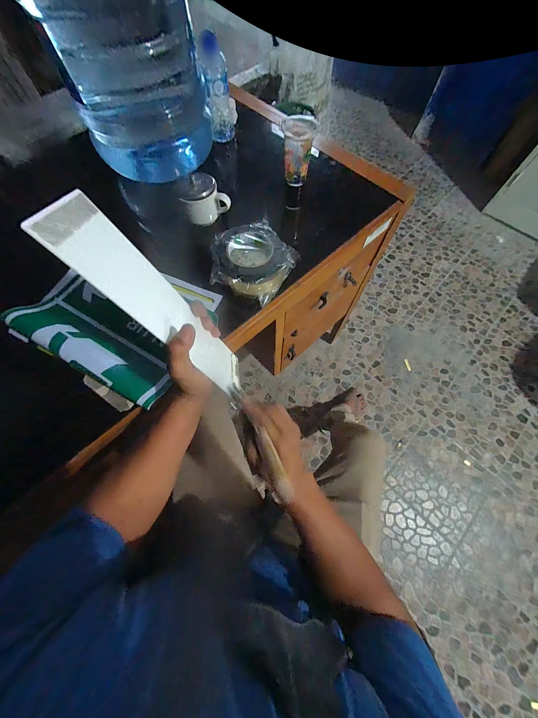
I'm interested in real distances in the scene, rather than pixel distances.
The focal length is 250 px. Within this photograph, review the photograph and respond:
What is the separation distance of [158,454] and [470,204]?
91.16 inches

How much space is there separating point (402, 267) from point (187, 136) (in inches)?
51.34

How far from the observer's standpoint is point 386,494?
3.320 ft

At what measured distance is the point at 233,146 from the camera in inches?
26.57

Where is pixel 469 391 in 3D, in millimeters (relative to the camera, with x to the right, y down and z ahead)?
(949, 152, 1178)

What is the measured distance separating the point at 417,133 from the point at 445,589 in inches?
111.29

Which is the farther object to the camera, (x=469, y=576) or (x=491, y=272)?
(x=491, y=272)

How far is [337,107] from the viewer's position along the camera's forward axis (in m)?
2.034

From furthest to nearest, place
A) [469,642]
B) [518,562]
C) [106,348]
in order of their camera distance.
[518,562], [469,642], [106,348]

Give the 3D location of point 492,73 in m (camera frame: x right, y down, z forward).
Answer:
(1.351, -1.726, 1.509)

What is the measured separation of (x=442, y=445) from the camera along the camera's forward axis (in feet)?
3.544

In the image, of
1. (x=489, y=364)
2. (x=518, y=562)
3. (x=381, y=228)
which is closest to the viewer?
(x=381, y=228)

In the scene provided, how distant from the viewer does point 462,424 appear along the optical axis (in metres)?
1.123

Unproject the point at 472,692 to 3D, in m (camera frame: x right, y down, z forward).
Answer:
(0.659, 1.079, 0.806)

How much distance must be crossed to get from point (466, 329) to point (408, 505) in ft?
3.072

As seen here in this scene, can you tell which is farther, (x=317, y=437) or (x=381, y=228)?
(x=317, y=437)

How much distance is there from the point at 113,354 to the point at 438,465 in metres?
1.250

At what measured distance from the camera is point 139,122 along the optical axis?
524mm

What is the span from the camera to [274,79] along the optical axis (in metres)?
1.342

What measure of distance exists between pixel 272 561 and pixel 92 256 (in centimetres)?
45.1

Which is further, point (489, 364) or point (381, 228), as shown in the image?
point (489, 364)

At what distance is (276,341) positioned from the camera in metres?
0.637

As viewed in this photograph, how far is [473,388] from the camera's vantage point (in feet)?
3.898
